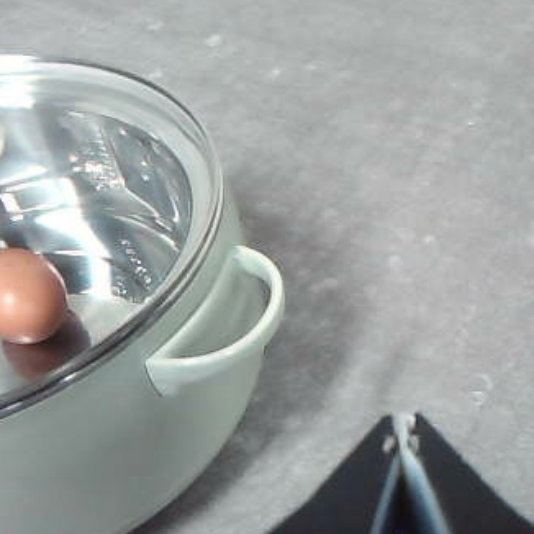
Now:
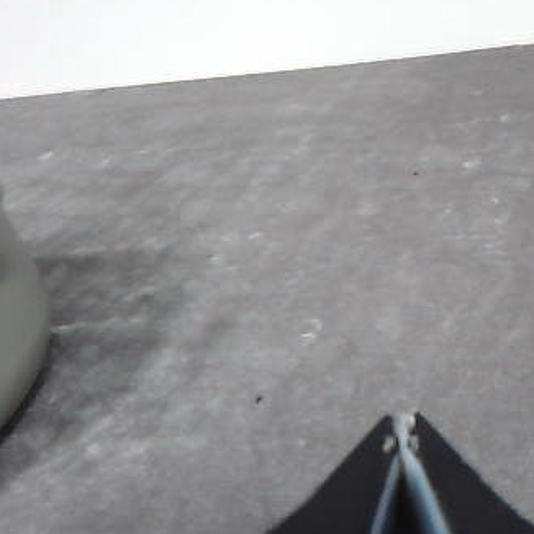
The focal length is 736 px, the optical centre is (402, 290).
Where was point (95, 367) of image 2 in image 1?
[292, 371]
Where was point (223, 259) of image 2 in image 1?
[400, 264]
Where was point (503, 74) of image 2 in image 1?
out of view
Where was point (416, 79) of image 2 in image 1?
out of view
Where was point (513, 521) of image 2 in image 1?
on the gripper
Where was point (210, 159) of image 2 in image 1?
[382, 106]
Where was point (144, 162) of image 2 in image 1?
[316, 88]
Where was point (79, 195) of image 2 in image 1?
[254, 119]
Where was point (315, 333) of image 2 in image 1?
[485, 393]
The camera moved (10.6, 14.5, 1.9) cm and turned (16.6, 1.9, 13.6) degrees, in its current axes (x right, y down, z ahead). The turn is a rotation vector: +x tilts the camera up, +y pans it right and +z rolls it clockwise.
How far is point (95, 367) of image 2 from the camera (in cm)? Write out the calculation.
In image 1: (292, 371)
Lens distortion: small
Without the rotation = (292, 371) rotated by (-16.6, -1.9, -13.6) degrees = (308, 630)
Disparity in y = 630 - 367 = 263 px
Pixels from centre = 630 - 290 = 340 px
Depth = (focal length × move down - pixels from centre × move ahead) / disparity = (736 × 14.5 - 340 × 1.9) / 263 = (10672 - 646) / 263 = 10026 / 263 = 38.1 cm
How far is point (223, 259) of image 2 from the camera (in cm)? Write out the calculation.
In image 1: (400, 264)
Lens distortion: small
Without the rotation = (400, 264) rotated by (-16.6, -1.9, -13.6) degrees = (395, 484)
Disparity in y = 484 - 259 = 225 px
Pixels from centre = 484 - 290 = 194 px
Depth = (focal length × move down - pixels from centre × move ahead) / disparity = (736 × 14.5 - 194 × 1.9) / 225 = (10672 - 368.6) / 225 = 10303.4 / 225 = 45.8 cm
